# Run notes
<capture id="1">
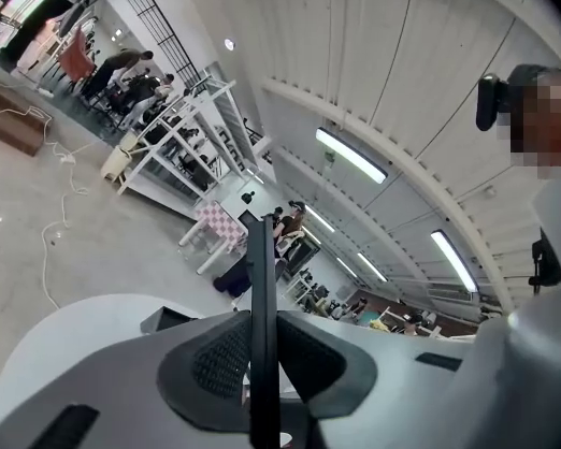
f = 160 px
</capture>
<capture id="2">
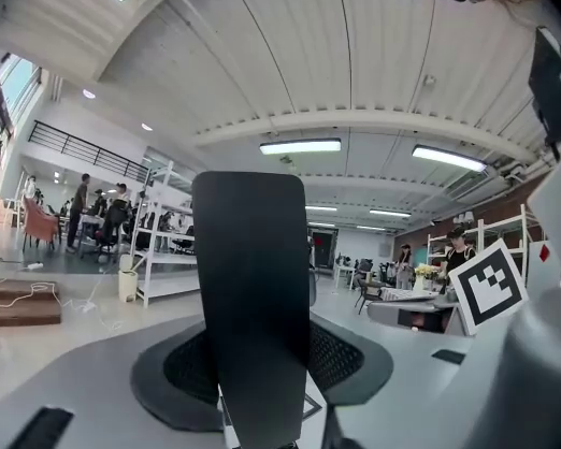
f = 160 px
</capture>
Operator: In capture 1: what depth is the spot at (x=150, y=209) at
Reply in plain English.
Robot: Around 6.1 ft.
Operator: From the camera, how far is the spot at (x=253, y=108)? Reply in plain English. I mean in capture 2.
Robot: Estimated at 6.5 ft.
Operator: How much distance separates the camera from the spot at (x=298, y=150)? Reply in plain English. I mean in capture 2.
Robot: It's about 7.4 ft away.
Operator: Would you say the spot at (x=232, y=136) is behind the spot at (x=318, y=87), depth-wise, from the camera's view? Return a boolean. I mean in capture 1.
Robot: true
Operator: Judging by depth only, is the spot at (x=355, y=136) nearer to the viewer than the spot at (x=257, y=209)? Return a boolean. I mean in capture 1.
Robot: true
